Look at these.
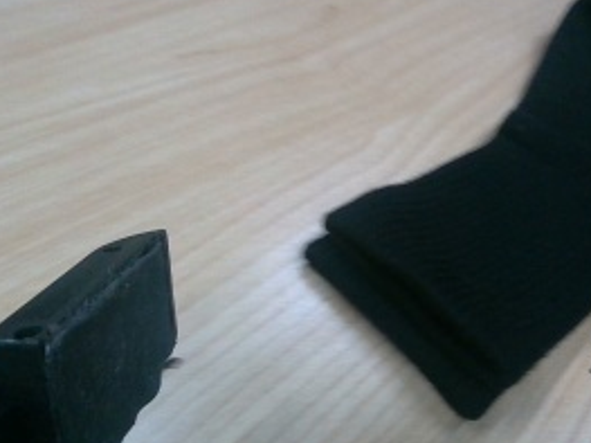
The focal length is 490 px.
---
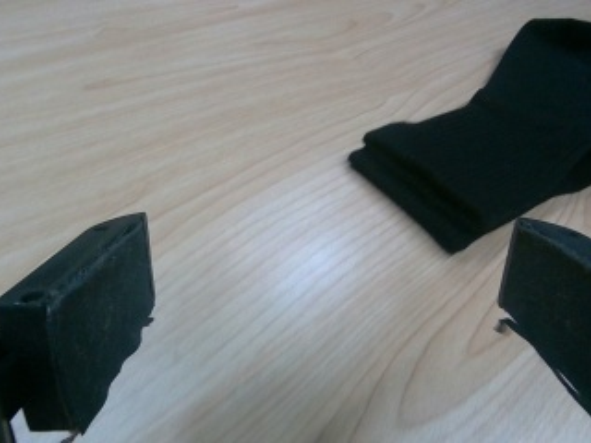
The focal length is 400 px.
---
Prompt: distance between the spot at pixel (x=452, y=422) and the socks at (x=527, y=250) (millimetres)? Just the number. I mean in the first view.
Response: 63

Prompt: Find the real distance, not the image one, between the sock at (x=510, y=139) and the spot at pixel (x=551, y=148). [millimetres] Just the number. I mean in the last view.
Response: 21

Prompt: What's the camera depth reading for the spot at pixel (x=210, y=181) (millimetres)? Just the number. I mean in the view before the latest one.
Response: 182

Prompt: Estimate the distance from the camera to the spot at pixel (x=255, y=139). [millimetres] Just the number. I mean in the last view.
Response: 210

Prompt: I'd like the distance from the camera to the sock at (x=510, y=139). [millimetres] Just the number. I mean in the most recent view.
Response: 221

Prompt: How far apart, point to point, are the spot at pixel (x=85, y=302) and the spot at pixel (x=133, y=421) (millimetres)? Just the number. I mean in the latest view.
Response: 67

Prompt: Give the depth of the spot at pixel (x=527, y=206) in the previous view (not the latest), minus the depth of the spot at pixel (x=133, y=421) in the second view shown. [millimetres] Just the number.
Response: 54

